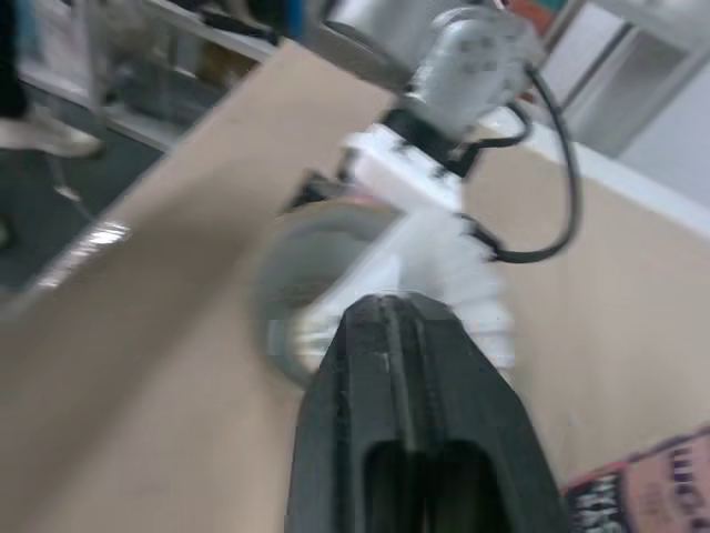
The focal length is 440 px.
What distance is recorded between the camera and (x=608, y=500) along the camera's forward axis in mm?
186

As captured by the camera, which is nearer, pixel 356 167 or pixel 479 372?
pixel 479 372

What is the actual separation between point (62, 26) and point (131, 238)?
100.7 cm

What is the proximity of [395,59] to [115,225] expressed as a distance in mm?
195

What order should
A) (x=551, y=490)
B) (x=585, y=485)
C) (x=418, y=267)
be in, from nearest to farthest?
(x=551, y=490), (x=418, y=267), (x=585, y=485)

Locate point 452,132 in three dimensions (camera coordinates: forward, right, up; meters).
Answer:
(0.220, 0.048, 0.069)

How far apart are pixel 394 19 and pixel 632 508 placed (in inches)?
9.54

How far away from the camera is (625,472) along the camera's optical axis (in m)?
0.186

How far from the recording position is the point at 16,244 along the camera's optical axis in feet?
2.927

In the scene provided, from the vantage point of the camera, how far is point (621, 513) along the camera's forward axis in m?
0.177

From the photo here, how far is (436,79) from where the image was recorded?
0.214m

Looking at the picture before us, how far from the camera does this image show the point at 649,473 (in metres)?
0.175

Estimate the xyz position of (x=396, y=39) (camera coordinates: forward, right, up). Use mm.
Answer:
(214, 19, 113)

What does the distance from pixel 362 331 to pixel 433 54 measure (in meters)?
0.188

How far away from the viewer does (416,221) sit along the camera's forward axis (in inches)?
5.14

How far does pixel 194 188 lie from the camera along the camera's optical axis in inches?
12.48

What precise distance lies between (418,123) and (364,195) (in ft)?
0.232

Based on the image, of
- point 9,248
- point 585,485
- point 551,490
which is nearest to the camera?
point 551,490

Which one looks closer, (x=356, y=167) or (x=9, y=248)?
(x=356, y=167)

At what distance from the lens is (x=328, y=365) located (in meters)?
0.070

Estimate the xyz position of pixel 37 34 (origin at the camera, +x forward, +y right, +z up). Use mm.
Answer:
(987, -739, 535)

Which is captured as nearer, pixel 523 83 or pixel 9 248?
pixel 523 83

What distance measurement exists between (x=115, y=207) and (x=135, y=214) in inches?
0.52
